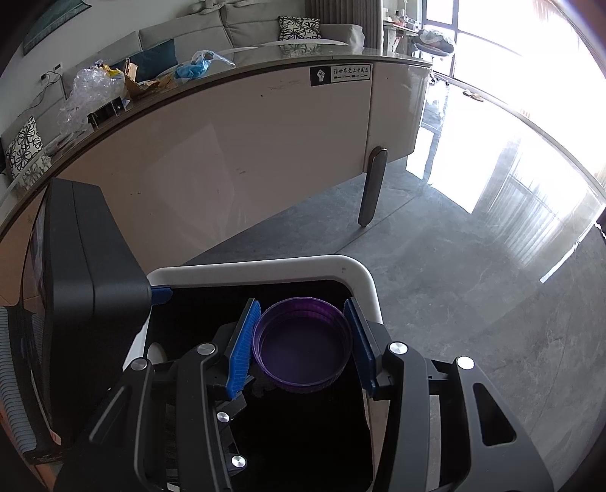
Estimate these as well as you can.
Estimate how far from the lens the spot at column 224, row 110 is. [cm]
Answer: Approximately 21.3 cm.
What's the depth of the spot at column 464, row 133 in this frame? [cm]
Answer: Approximately 103.0 cm.
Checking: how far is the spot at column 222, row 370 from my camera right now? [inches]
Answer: Approximately 2.7 in.
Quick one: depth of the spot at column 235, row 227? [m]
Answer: Approximately 0.346 m.
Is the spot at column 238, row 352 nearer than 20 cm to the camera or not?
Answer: Yes.
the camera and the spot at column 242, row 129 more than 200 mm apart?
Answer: Yes.
